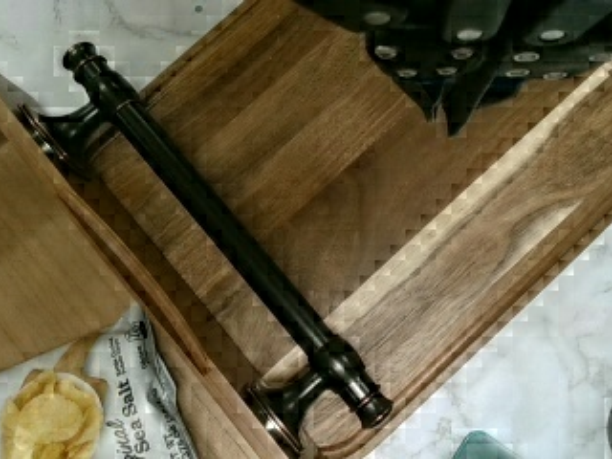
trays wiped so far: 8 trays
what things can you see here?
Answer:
wooden tray, dark metal handle, chip bag, black gripper, part of a teal object
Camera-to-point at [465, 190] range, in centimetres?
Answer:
In camera coordinates, the point at [465, 190] has a depth of 44.0 cm.
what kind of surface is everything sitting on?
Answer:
it's all on a white and grey marble-look surface.
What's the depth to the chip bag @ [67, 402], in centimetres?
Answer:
The camera sees the chip bag @ [67, 402] at a depth of 37.1 cm.
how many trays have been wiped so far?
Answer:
8 trays have been wiped so far.
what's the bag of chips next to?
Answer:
the wooden tray with the handle
